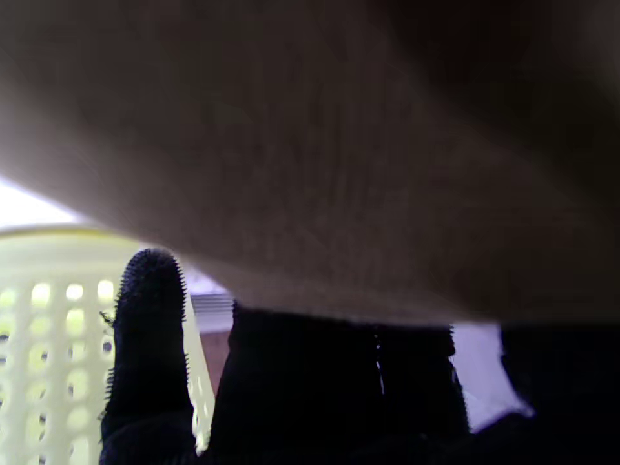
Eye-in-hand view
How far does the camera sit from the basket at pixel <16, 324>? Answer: Relative to the camera, the basket at pixel <16, 324> sits at a depth of 20.6 centimeters.
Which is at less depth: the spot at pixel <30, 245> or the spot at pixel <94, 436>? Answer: Of the spot at pixel <30, 245> and the spot at pixel <94, 436>, nearest the camera position is the spot at pixel <94, 436>.
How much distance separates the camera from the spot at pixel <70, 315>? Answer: In camera coordinates, the spot at pixel <70, 315> has a depth of 21.7 centimeters.
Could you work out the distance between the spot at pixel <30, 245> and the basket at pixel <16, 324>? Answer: The spot at pixel <30, 245> and the basket at pixel <16, 324> sit about 4.9 centimeters from each other.
